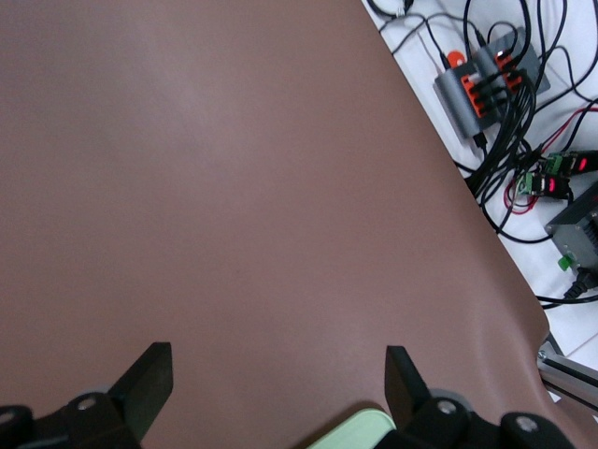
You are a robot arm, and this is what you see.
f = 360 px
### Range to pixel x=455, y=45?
51.2 cm

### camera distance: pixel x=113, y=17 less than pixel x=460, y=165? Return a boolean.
True

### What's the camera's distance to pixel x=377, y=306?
47.6 cm

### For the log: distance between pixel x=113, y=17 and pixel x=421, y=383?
51.6 cm

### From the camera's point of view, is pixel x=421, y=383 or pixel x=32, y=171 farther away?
Pixel x=32, y=171

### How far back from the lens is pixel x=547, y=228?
52.3 cm

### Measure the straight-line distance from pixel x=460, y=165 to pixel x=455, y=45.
17.1 cm

